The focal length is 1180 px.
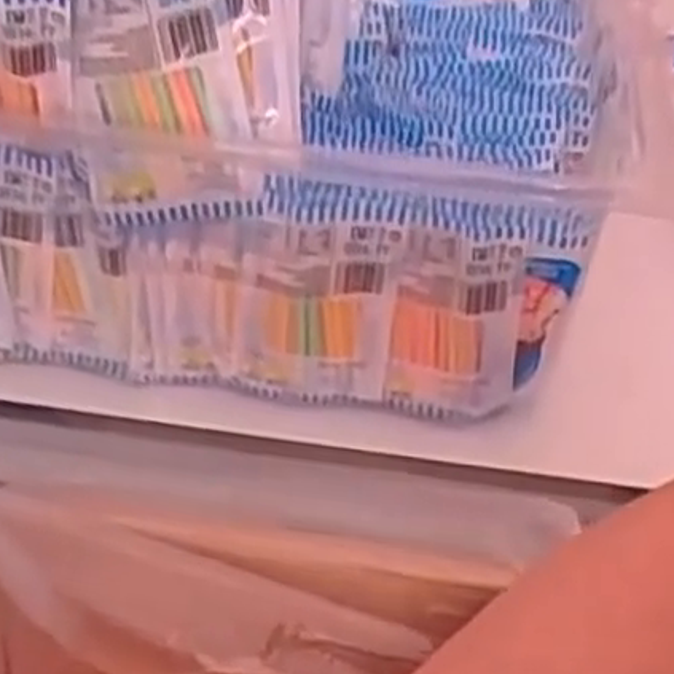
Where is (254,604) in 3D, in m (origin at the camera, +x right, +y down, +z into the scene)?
(-0.029, 0.092, 0.403)

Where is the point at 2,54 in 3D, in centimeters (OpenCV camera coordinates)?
(-11.3, -9.5, 40.3)

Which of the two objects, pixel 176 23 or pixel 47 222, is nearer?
pixel 176 23

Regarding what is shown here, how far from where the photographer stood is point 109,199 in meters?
0.45

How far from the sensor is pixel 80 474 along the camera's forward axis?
54.6 cm

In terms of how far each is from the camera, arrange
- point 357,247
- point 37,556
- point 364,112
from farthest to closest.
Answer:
point 364,112 → point 357,247 → point 37,556

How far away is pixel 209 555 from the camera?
0.41 m

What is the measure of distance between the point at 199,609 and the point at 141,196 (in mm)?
155

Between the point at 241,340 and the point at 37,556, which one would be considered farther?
the point at 241,340

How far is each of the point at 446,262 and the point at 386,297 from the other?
0.107 ft

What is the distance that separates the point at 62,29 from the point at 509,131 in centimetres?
19.0

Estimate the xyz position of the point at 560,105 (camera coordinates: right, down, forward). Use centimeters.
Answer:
(9.7, -10.0, 52.3)

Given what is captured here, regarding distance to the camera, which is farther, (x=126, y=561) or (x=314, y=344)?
(x=314, y=344)

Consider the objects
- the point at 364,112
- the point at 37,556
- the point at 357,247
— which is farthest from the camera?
the point at 364,112

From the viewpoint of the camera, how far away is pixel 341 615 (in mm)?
405

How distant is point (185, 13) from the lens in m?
0.41

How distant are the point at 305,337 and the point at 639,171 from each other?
14.4cm

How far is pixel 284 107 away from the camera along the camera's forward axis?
17.10 inches

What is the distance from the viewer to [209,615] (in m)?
0.40

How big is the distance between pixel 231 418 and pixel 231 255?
0.07 m

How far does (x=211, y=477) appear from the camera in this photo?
542mm

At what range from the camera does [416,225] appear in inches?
17.46

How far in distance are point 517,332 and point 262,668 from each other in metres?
0.16
